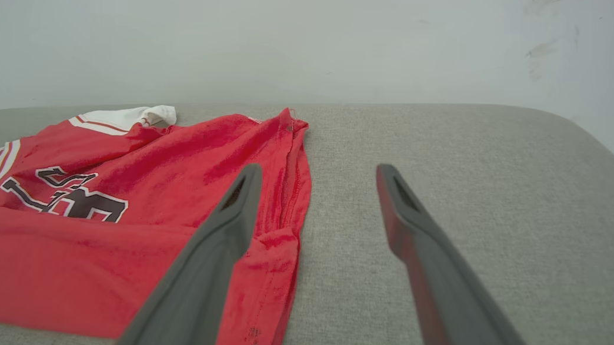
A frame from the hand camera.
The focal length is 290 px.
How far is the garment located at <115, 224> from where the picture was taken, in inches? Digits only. 8.8
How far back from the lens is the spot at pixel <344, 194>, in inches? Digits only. 10.0
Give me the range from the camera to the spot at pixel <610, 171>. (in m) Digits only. 0.273
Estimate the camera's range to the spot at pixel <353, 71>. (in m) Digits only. 0.541
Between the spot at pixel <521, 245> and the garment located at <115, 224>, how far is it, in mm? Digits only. 308
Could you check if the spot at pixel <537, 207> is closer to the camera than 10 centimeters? No.
